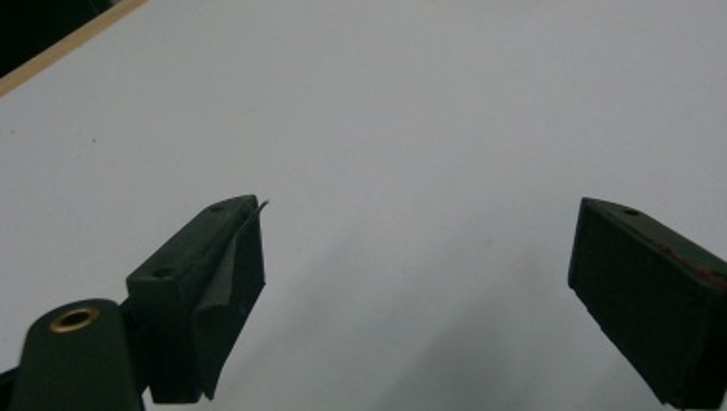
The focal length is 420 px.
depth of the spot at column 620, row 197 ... 0.147 m
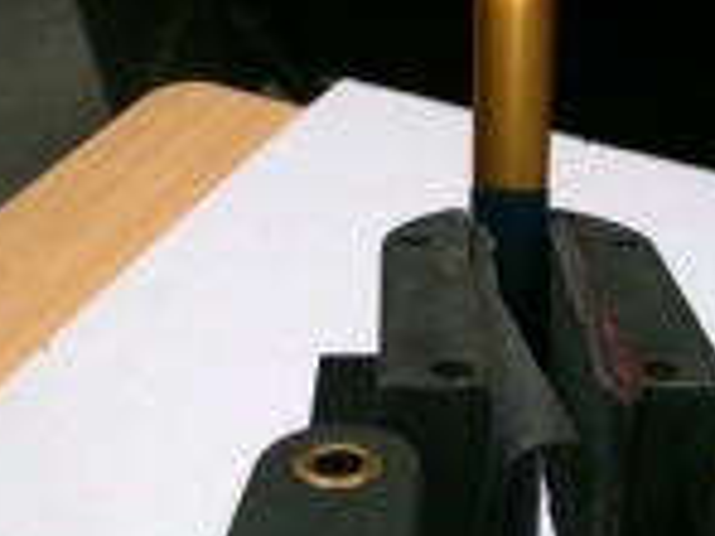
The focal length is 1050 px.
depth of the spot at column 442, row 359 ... 0.081 m
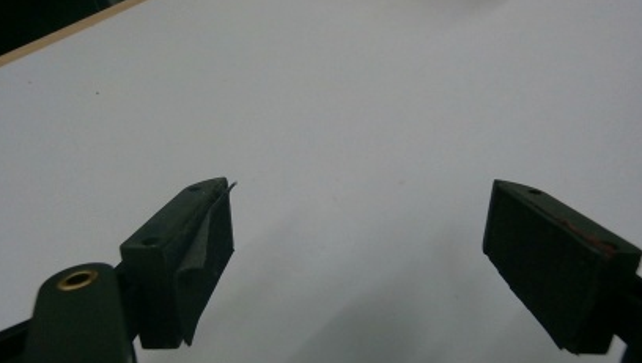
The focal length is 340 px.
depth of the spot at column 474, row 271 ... 0.132 m
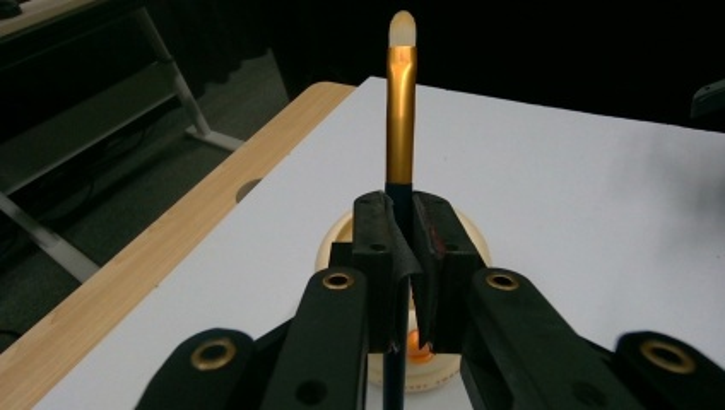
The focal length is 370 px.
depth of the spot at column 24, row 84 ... 1.250 m
